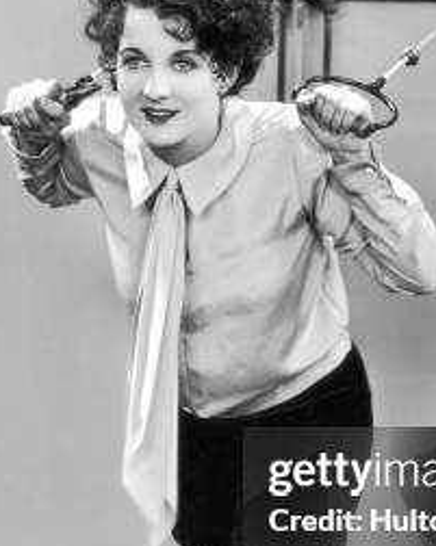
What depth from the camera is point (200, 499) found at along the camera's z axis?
313 centimetres

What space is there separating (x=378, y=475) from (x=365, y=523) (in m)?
0.26

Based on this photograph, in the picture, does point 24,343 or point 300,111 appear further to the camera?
point 24,343

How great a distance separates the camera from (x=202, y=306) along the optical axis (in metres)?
2.99

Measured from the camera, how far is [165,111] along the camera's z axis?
114 inches

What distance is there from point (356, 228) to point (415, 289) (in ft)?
0.44

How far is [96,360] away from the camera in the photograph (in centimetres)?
400

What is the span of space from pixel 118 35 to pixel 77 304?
3.73ft

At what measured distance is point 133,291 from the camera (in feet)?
10.1

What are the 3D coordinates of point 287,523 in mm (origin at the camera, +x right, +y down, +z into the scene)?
(110, 398, 3018)

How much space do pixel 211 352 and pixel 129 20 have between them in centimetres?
54

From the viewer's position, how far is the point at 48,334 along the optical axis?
13.3ft

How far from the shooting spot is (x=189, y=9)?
9.47ft

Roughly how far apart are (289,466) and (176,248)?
0.41 metres

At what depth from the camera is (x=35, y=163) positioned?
3124 mm

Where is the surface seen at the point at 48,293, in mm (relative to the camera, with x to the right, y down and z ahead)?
(-357, 44, 4024)

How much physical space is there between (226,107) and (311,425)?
1.74 feet

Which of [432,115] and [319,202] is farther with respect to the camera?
[432,115]

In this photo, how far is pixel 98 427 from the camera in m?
4.01

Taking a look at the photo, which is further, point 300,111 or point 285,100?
point 285,100

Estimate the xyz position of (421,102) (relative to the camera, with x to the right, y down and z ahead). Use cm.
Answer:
(39, -33, 365)
